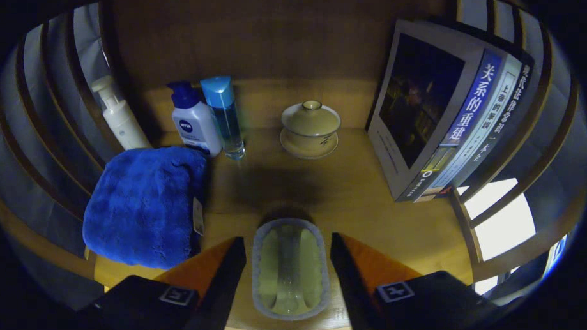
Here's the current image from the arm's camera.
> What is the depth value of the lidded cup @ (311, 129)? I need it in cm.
25.5
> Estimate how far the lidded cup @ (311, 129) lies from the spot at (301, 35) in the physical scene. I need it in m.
0.144
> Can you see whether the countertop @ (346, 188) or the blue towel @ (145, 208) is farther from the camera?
countertop
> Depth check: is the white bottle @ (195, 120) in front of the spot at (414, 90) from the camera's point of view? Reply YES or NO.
NO
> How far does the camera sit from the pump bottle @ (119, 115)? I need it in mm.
208
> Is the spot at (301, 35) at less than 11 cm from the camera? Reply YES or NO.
NO
